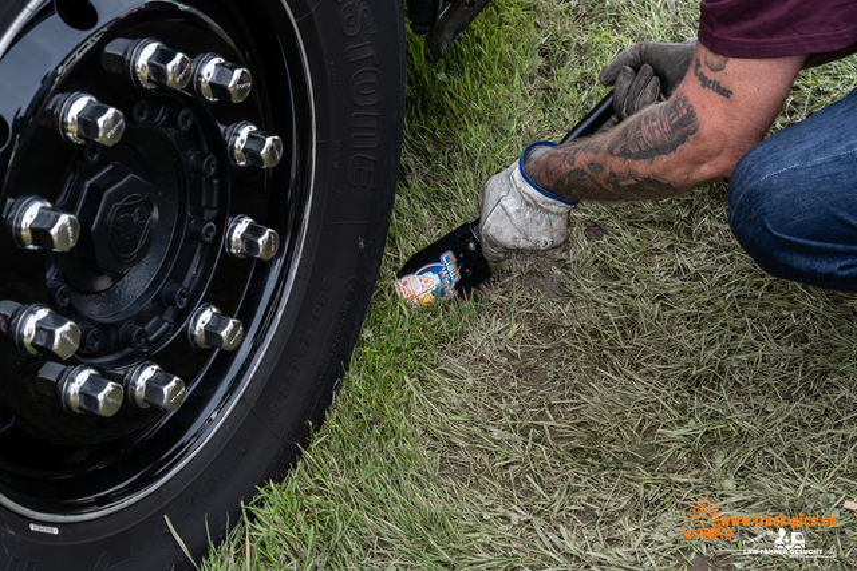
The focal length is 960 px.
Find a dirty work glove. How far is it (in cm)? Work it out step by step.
Position in the image: (521, 211)
Edges: (504, 258), (540, 141)
Span in the image = √((540 − 504)² + (258 − 141)²) = 122 px
Real span ≈ 14.1 cm
Distance from the camera = focal length × real span / span in the image = 960 × 14.1 / 122 = 111.0 cm
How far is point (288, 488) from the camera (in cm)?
92.4
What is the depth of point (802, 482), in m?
0.96
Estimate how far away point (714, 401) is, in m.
1.04
